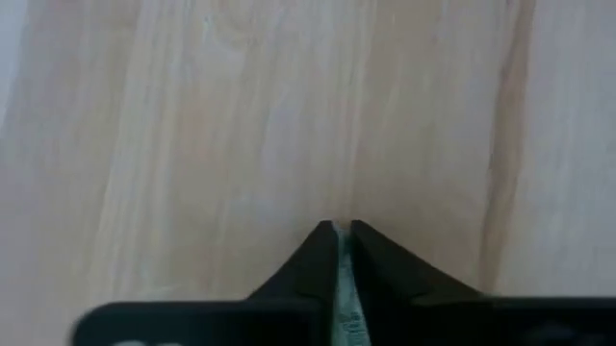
I want to know how far the point at column 374, row 172 is from the camera. I need it in inches. Leave out the unit.
3.8
From the camera's point of view, is the thin packet at pixel column 343, row 287 more than 6in away? True or false?
False.
What's the camera depth reading for the point at column 515, row 35 in inches? Leave out the unit.
3.8
Could you estimate how far the point at column 29, row 106 is from the camera in inches? Leave out the unit.
4.3
What's the z-distance of the point at column 452, row 162 from the camera in inches? Leave out the unit.
3.9
How far away from the viewer does the point at column 101, row 185 sit in inches? Leave out the unit.
4.1
Is the point at column 214, row 95 nearer than 2in to the camera or not? True or false?
False.
